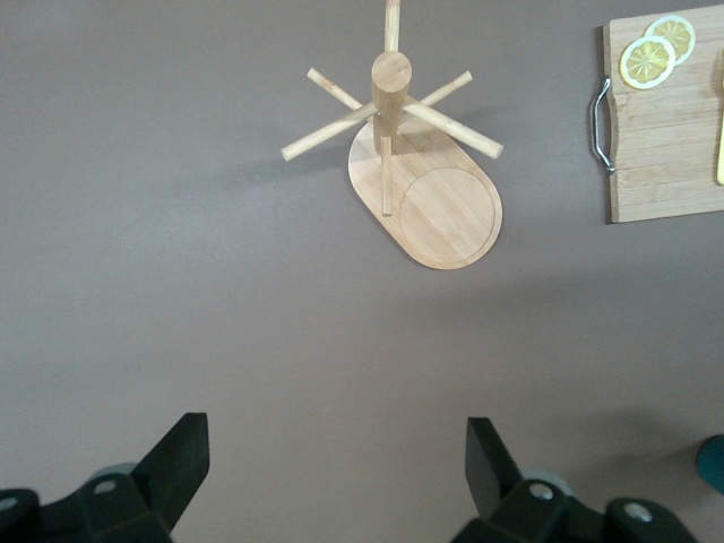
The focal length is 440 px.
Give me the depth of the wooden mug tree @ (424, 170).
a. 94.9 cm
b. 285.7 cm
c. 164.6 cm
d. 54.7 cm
d
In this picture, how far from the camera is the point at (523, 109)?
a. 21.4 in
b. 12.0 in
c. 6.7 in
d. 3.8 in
a
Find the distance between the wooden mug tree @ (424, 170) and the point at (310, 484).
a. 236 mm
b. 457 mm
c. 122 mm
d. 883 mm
b
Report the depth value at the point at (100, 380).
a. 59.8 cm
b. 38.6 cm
a
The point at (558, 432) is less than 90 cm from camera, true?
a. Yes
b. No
a
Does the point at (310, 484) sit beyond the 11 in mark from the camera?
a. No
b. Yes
b
